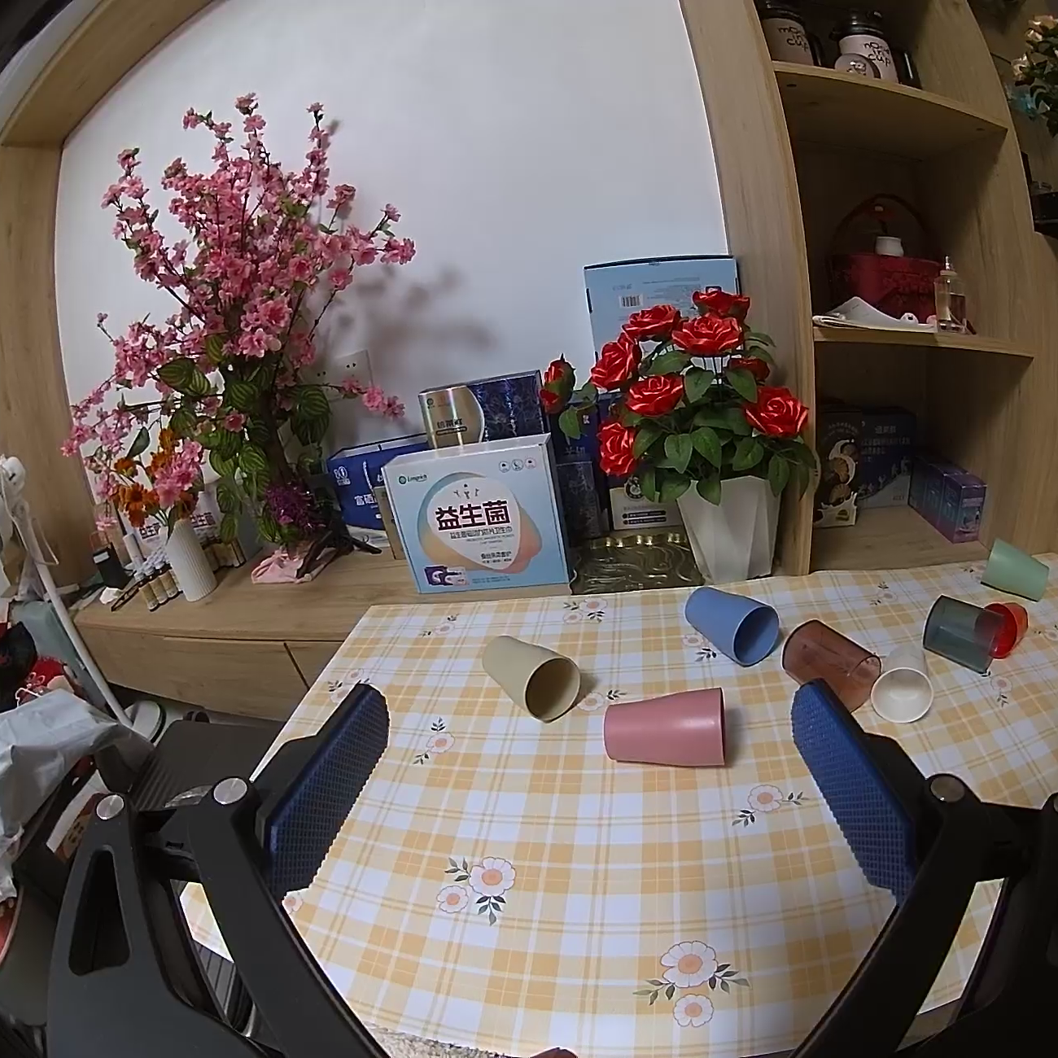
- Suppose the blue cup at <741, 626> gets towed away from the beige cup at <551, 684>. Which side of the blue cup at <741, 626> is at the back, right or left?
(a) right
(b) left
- (b)
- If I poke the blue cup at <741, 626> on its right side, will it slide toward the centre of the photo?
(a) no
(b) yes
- (b)
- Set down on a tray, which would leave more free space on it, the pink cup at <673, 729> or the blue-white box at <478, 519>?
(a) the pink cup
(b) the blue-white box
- (a)
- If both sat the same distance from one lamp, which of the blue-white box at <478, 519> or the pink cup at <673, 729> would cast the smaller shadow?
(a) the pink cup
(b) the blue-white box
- (a)
